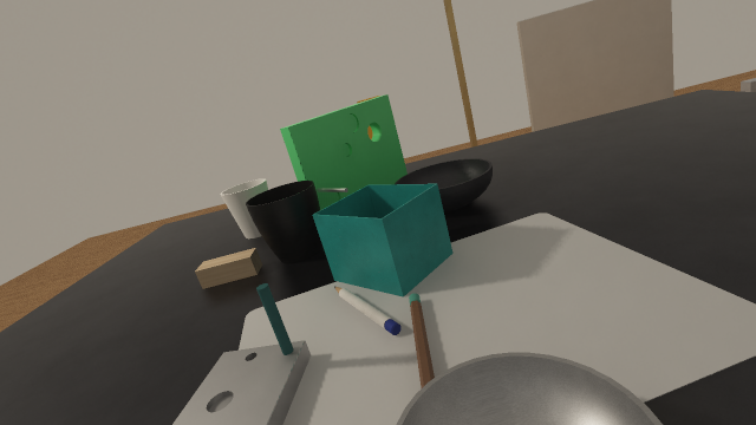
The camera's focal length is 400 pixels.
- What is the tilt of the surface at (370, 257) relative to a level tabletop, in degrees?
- 90°
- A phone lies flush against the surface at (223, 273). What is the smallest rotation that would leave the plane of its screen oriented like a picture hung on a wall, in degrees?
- 0°
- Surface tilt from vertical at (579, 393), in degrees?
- 32°
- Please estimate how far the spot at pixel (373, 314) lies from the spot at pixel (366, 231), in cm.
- 7.5 centimeters
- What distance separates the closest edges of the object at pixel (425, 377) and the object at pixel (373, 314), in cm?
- 1.0 centimeters
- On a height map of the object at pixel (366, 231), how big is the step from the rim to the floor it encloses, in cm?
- 7.9 centimeters
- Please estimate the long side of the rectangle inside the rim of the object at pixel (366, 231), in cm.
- 9.8 centimeters
